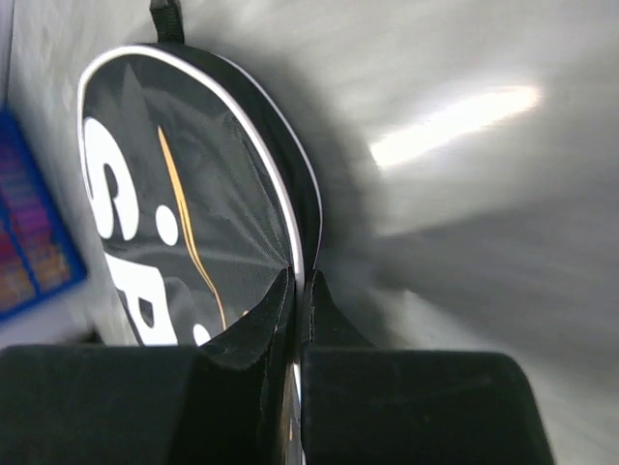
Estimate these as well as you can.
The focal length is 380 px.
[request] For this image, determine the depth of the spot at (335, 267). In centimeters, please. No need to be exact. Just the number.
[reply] 16
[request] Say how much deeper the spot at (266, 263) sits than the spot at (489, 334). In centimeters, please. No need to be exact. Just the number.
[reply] 3
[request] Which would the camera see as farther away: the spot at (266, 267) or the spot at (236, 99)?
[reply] spot at (266, 267)
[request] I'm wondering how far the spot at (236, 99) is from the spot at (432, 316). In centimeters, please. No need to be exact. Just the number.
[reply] 10
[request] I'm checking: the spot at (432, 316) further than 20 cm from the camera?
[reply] No
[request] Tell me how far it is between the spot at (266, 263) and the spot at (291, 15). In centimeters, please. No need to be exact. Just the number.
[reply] 9
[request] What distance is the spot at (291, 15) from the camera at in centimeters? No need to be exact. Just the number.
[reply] 13
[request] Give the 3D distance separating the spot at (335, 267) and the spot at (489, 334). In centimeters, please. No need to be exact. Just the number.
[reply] 6
